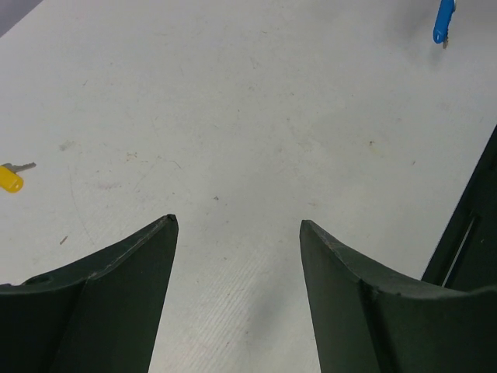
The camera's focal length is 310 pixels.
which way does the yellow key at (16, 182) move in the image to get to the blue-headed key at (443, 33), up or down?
up
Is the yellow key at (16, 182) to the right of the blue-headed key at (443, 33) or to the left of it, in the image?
left
